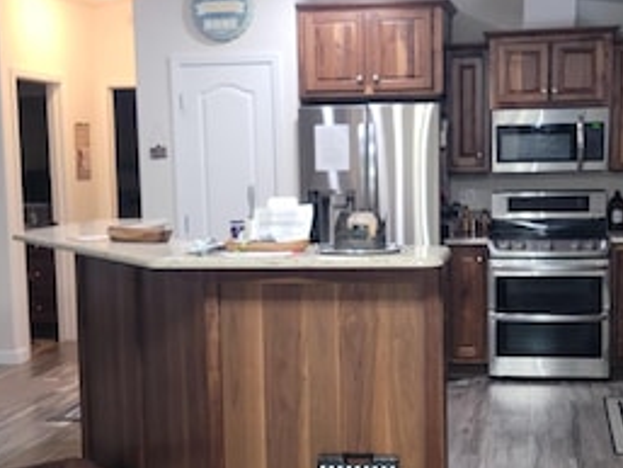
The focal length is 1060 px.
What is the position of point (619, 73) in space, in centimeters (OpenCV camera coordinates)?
(187, -97, 642)

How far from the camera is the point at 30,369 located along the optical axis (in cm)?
702

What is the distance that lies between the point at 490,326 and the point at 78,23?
13.3 feet

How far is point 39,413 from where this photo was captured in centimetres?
579

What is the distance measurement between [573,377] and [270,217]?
3.25 metres

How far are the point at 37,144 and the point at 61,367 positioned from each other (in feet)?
8.34

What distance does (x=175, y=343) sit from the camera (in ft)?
12.2

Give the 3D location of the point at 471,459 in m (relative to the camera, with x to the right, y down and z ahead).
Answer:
(0.74, 1.04, 4.79)

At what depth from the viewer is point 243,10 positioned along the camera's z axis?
6454 mm

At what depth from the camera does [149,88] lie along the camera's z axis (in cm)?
658

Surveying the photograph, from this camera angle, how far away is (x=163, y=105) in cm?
657

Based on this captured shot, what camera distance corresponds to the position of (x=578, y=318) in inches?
247

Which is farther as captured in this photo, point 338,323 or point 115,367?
point 115,367

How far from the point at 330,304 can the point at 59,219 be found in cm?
478

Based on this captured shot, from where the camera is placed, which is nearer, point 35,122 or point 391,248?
point 391,248

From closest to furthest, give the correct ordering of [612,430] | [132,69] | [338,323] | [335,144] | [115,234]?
1. [338,323]
2. [115,234]
3. [612,430]
4. [335,144]
5. [132,69]

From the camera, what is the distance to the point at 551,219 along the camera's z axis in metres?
6.39

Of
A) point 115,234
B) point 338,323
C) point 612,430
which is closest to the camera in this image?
point 338,323

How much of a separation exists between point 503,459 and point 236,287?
190 cm

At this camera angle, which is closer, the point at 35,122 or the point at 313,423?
the point at 313,423

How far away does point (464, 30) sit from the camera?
695 centimetres

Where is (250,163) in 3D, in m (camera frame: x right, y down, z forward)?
(-0.37, -0.43, 6.49)

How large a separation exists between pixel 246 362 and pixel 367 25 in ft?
10.9
